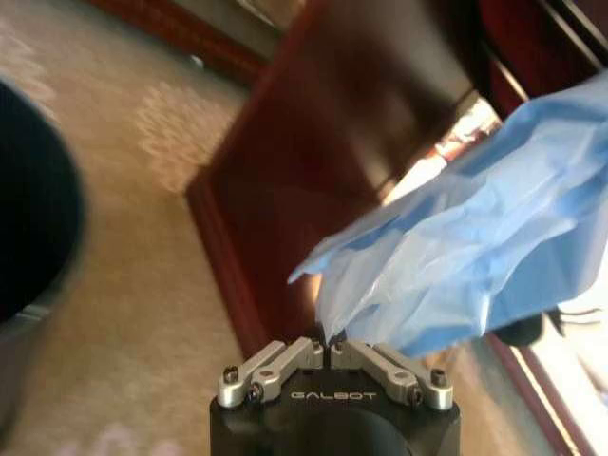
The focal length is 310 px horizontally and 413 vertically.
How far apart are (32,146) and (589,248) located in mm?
587

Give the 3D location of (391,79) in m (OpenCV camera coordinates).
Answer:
(0.235, -0.319, 0.861)

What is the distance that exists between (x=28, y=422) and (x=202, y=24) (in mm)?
788

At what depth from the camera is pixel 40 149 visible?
0.297 meters

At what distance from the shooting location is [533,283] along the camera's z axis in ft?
1.228

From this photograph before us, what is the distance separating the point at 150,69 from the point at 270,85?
0.450m

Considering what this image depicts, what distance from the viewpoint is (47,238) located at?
326 millimetres

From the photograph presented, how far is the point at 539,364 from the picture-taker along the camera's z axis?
168.3 centimetres

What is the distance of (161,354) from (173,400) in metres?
0.061

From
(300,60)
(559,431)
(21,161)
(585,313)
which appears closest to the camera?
(21,161)

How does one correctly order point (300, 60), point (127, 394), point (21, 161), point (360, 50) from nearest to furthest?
point (21, 161) < point (127, 394) < point (300, 60) < point (360, 50)

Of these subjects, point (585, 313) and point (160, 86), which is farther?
point (585, 313)

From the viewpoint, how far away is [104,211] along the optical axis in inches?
22.55

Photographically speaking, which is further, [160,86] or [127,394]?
[160,86]

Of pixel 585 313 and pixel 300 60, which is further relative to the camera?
pixel 585 313

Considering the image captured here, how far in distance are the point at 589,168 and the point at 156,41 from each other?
1.044 meters

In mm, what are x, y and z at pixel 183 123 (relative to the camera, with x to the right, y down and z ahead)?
(-344, -225, 857)

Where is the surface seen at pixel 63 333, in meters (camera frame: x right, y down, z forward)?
(-0.349, 0.109, 0.439)

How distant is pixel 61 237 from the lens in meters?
0.306

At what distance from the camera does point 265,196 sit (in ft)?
2.789

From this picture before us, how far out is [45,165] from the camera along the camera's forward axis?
0.302m

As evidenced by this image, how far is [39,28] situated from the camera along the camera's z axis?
25.74 inches

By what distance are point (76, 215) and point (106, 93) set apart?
0.539m
